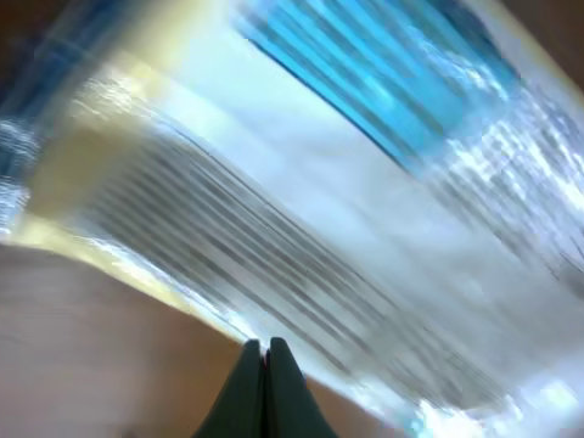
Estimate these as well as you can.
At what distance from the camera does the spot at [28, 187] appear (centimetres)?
13.4
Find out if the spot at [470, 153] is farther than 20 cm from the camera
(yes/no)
No.
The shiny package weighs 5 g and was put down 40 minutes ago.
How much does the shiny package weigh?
The shiny package weighs 5 g.
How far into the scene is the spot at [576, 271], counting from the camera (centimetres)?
16.6
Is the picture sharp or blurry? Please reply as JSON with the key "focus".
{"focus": "blurry"}
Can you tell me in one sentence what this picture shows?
A blurry close-up of a shiny, plastic-looking package with pale, blue and yellowish areas on a brown surface, with a dark pointed gripper tip at the bottom edge.
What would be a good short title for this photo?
Shiny package on brown surface
